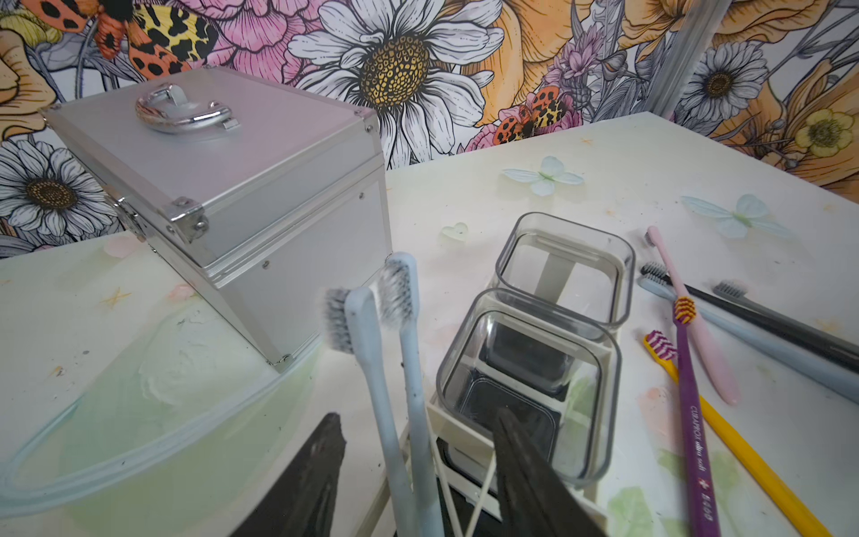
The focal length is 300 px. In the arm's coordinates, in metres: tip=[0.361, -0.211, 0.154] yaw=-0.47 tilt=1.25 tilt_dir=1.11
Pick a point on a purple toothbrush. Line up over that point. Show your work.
Purple toothbrush: at (699, 479)
Where the gripper would land: (423, 461)
Error right in the picture ≈ 0.179 m
Error up in the picture ≈ 0.011 m, after correcting for the viewing angle (in raw pixels, the point is below the landing spot)
Picture right, in the arm's axes = (cos(yaw), sin(yaw)) = (cos(-0.47), sin(-0.47)) = (0.892, -0.453)
Picture up, in the arm's axes = (-sin(yaw), cos(yaw)) = (0.453, 0.892)
Move = error right · picture right + error up · picture up = 0.179 · (0.892, -0.453) + 0.011 · (0.453, 0.892) = (0.165, -0.071) m
Goal = tip + move = (0.361, -0.211) + (0.165, -0.071) = (0.526, -0.282) m
Length of the move = √(0.165² + (-0.071)²) = 0.180 m
Lined up before the move (within 0.02 m)? 0.180 ≥ 0.02, so no
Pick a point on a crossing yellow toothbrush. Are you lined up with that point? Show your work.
Crossing yellow toothbrush: at (657, 343)
Where the gripper would land: (423, 461)
Error right in the picture ≈ 0.200 m
Error up in the picture ≈ 0.103 m
Picture right, in the arm's axes = (cos(yaw), sin(yaw)) = (cos(-0.47), sin(-0.47)) = (0.892, -0.453)
Picture up, in the arm's axes = (-sin(yaw), cos(yaw)) = (0.453, 0.892)
Move = error right · picture right + error up · picture up = 0.200 · (0.892, -0.453) + 0.103 · (0.453, 0.892) = (0.225, 0.001) m
Goal = tip + move = (0.361, -0.211) + (0.225, 0.001) = (0.586, -0.210) m
Length of the move = √(0.225² + 0.001²) = 0.225 m
Lined up (within 0.02 m)? 0.225 ≥ 0.02, so no
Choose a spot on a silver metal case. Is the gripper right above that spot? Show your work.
Silver metal case: at (255, 198)
Where the gripper would land: (423, 461)
Error right in the picture ≈ -0.099 m
Error up in the picture ≈ 0.122 m
Picture right, in the arm's axes = (cos(yaw), sin(yaw)) = (cos(-0.47), sin(-0.47)) = (0.892, -0.453)
Picture up, in the arm's axes = (-sin(yaw), cos(yaw)) = (0.453, 0.892)
Move = error right · picture right + error up · picture up = -0.099 · (0.892, -0.453) + 0.122 · (0.453, 0.892) = (-0.033, 0.154) m
Goal = tip + move = (0.361, -0.211) + (-0.033, 0.154) = (0.328, -0.057) m
Length of the move = √((-0.033)² + 0.154²) = 0.157 m
Lined up (within 0.02 m)? 0.157 ≥ 0.02, so no
